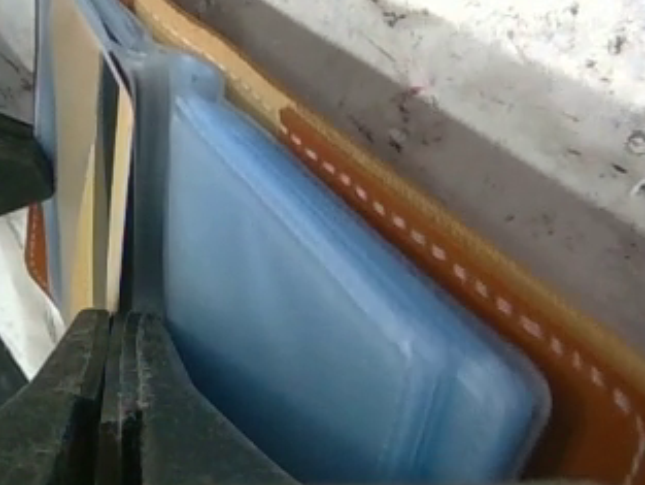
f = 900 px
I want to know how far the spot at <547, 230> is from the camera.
123 millimetres
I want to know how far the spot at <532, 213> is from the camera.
124 millimetres
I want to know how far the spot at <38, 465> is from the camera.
79 millimetres
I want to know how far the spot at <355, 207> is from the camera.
120 millimetres
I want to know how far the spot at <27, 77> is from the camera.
210 millimetres
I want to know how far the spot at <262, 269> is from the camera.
121 millimetres
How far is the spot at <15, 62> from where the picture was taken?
213 millimetres
